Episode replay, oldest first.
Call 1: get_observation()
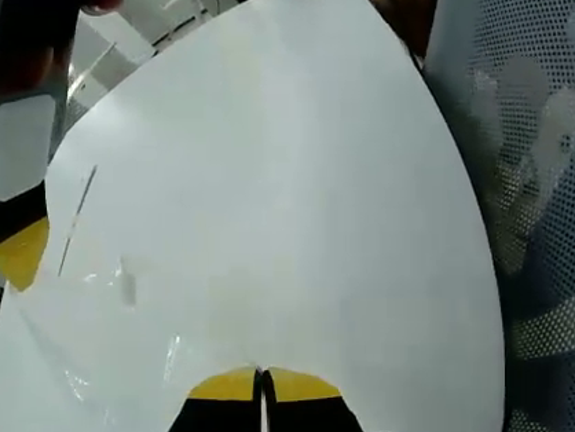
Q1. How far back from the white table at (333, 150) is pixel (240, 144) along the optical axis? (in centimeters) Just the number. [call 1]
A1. 6.1

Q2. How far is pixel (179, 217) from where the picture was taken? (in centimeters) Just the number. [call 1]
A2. 29.5

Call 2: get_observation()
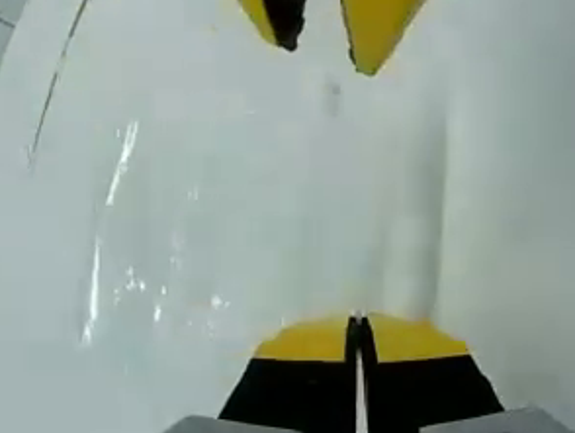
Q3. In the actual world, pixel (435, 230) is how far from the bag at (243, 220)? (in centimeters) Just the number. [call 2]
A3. 9.4

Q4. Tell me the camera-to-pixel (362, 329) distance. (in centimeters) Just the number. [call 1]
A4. 16.7

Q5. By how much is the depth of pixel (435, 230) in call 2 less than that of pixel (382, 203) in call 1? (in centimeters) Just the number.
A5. 5.7

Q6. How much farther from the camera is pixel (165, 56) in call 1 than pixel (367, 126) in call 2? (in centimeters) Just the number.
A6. 50.6

